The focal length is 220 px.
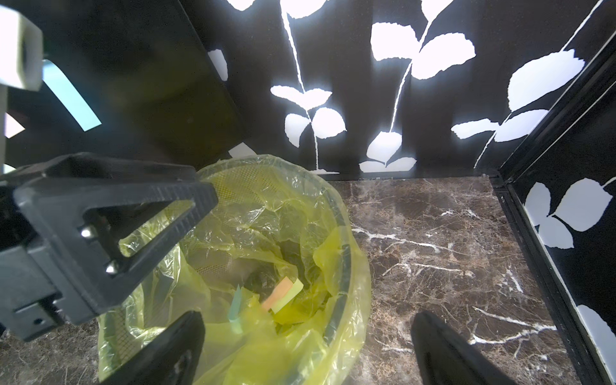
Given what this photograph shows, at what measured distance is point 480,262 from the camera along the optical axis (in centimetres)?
41.7

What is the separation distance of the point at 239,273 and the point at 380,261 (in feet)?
0.928

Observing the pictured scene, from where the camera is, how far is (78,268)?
0.102m

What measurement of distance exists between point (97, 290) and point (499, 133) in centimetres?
65.6

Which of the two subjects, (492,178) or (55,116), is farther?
(492,178)

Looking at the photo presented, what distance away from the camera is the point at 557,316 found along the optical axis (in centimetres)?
35.9

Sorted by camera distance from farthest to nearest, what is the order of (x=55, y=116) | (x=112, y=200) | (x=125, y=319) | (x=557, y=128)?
(x=557, y=128), (x=55, y=116), (x=125, y=319), (x=112, y=200)

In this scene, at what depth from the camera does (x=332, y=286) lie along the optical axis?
0.187 m

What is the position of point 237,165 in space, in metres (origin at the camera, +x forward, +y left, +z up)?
(0.272, 0.085, 0.039)

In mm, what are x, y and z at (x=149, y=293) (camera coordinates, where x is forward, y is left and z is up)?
(222, 161, -92)

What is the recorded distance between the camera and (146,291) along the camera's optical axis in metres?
0.218

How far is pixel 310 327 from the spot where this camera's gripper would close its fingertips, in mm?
87

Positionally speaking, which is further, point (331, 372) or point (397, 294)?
point (397, 294)

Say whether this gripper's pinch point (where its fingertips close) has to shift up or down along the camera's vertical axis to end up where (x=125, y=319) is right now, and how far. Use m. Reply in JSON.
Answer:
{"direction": "down", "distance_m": 0.051}

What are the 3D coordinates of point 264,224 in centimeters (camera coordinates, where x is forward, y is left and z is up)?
(35.9, 6.7, -4.2)

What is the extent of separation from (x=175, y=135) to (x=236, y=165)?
0.137 m

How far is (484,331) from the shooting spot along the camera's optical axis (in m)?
0.362

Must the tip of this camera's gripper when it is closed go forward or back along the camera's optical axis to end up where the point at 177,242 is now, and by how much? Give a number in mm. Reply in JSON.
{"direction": "forward", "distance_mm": 40}

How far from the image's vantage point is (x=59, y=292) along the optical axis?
105mm

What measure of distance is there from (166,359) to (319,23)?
1.336ft

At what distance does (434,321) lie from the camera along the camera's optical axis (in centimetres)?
8.1

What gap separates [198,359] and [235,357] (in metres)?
0.118

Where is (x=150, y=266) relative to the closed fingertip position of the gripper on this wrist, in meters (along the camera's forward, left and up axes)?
(0.031, 0.091, 0.013)

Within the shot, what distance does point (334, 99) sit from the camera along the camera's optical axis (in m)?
0.435

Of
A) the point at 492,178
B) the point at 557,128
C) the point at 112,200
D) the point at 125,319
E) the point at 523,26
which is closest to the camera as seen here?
the point at 112,200

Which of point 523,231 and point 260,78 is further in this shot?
point 523,231

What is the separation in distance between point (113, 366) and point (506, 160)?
75.9cm
